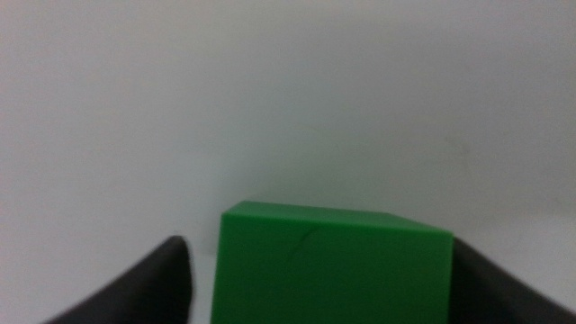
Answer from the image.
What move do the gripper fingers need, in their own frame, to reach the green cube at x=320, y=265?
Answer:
Right by 0.1 centimetres, up by 1.8 centimetres, back by 2.4 centimetres
